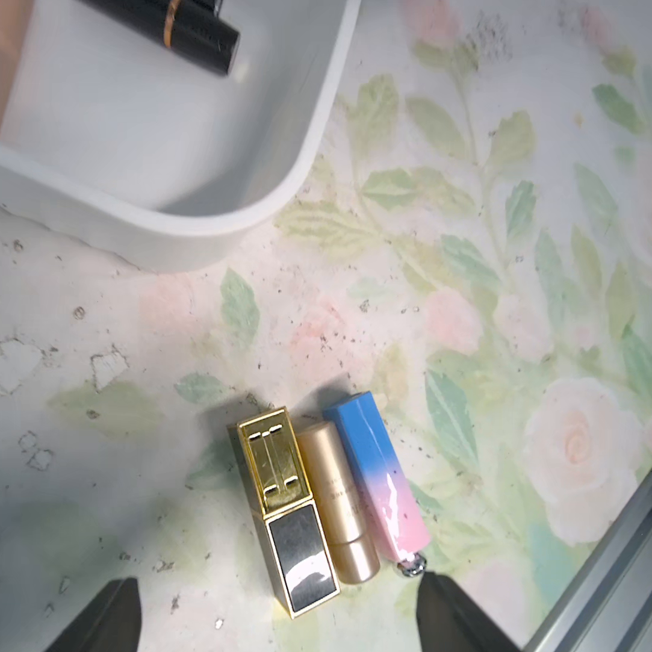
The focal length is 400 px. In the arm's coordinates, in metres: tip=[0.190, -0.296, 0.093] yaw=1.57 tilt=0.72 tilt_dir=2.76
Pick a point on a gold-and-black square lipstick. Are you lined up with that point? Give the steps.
Gold-and-black square lipstick: at (289, 516)
Going straight down, the gripper lands at: (218, 517)
Gap right in the image: about 0.026 m
Gap up in the image: about 0.002 m
Image right, in the arm's axes = (cos(yaw), sin(yaw)) = (cos(1.57), sin(1.57)) = (0.001, 1.000)
Image up, in the arm's axes = (-sin(yaw), cos(yaw)) = (-1.000, 0.001)
Move = gap right * image right + gap up * image up = 0.026 * (0.001, 1.000) + 0.002 * (-1.000, 0.001) = (-0.002, 0.026) m
New position = tip + move = (0.190, -0.296) + (-0.002, 0.026) = (0.188, -0.270) m
Length of the move = sqrt((-0.002)^2 + 0.026^2) = 0.026 m
Lined up (within 0.02 m)? 0.026 >= 0.02, so no
